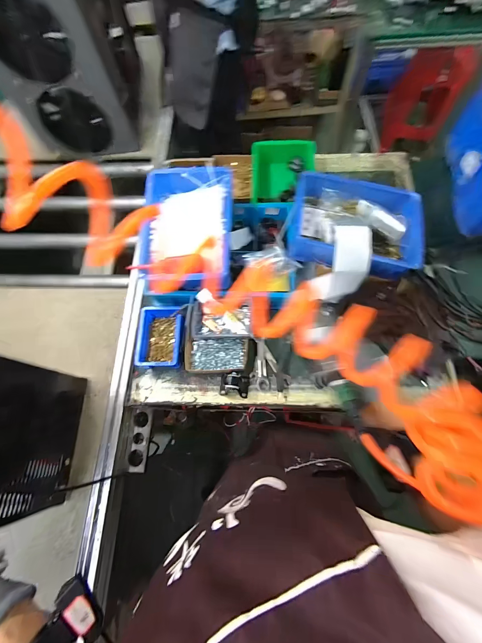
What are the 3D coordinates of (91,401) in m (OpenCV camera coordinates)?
(-0.379, 0.202, 0.705)

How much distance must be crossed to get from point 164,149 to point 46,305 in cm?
67.3

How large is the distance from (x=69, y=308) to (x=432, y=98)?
7.770 feet

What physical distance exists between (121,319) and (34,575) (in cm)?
54.5

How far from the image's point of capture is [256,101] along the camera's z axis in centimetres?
164.4

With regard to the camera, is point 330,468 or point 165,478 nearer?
point 330,468

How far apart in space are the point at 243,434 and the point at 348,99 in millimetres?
1825

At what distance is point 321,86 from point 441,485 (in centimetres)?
191.1

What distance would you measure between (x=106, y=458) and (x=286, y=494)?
54.7cm

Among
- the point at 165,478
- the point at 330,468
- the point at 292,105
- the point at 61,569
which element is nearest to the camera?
the point at 330,468

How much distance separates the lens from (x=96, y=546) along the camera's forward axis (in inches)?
23.47

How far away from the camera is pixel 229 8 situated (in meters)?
0.794

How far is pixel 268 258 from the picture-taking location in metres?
0.660

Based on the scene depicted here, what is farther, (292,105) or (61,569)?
(292,105)

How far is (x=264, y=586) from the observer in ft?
0.638

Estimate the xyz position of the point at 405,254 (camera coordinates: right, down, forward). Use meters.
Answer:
(0.395, -0.161, 0.667)

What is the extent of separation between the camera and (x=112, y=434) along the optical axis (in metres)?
0.669

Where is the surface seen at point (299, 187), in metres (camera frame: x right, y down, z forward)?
(0.149, -0.339, 0.705)

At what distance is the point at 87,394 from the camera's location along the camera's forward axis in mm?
703

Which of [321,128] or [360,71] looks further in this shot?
[321,128]

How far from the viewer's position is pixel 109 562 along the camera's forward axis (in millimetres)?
637

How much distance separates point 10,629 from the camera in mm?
313

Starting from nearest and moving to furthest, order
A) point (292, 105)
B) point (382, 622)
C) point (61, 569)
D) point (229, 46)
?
point (382, 622), point (61, 569), point (229, 46), point (292, 105)
